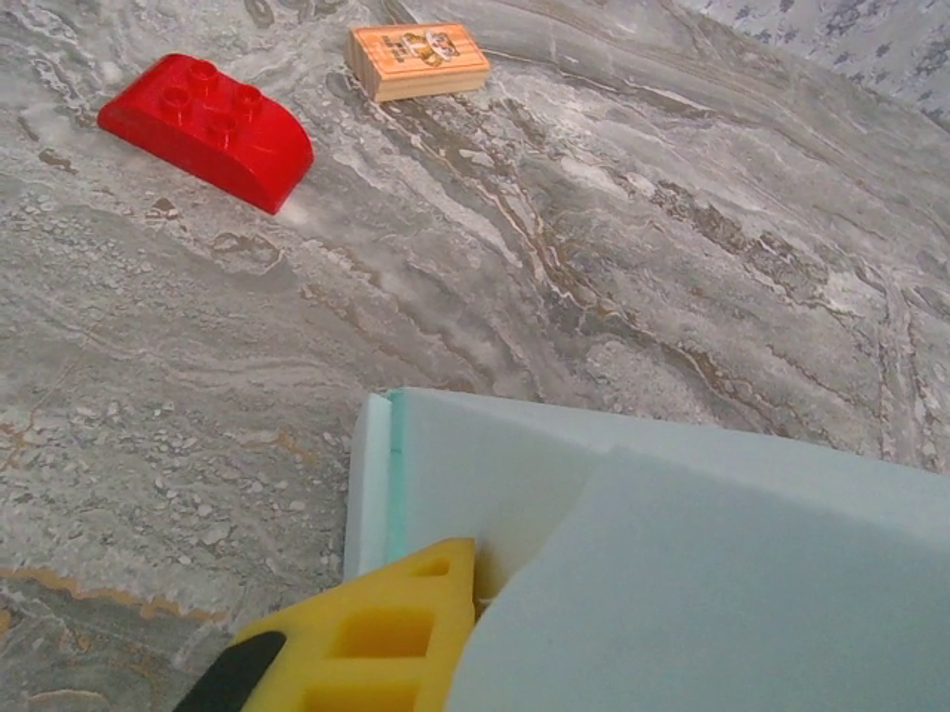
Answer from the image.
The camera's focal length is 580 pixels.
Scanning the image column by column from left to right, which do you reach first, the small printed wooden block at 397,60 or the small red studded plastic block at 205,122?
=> the small red studded plastic block
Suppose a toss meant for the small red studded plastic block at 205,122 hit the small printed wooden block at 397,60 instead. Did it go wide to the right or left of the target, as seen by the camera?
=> right
